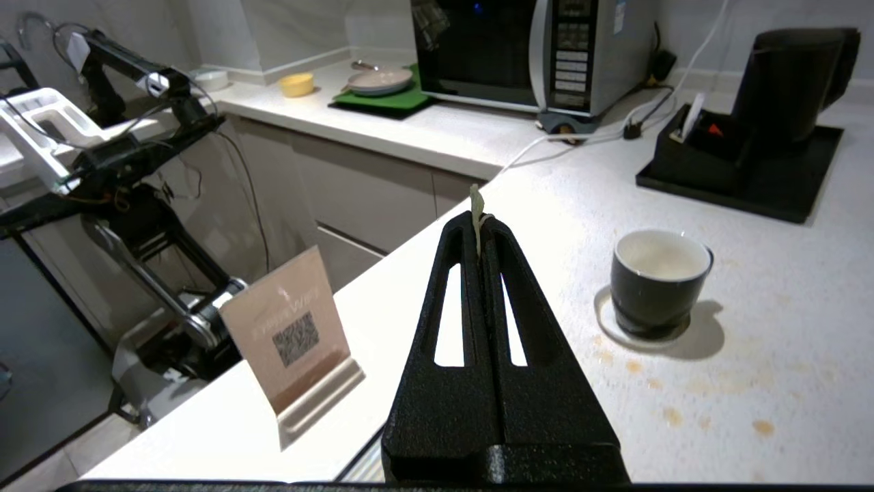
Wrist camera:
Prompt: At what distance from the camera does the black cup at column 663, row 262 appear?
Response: Roughly 47 cm.

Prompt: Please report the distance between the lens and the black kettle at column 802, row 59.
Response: Roughly 68 cm.

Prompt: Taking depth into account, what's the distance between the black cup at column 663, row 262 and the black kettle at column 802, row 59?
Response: Roughly 50 cm.

